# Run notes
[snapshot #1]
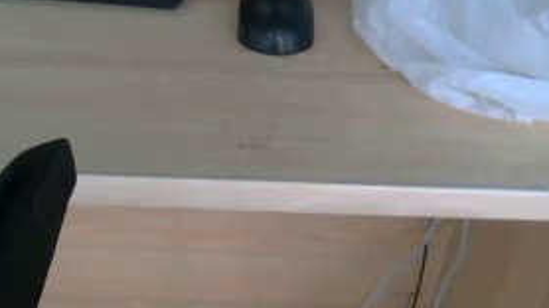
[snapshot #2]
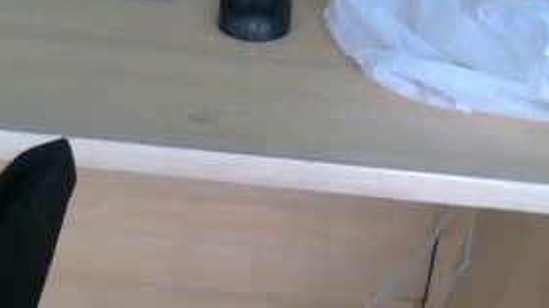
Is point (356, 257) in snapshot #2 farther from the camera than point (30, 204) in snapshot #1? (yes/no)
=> yes
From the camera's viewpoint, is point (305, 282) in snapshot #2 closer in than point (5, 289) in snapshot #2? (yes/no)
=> no
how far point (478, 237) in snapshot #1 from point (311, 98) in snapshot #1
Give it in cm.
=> 54.3
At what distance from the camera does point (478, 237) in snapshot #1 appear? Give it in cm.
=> 83.7
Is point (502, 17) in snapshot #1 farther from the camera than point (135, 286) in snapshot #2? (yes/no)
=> no
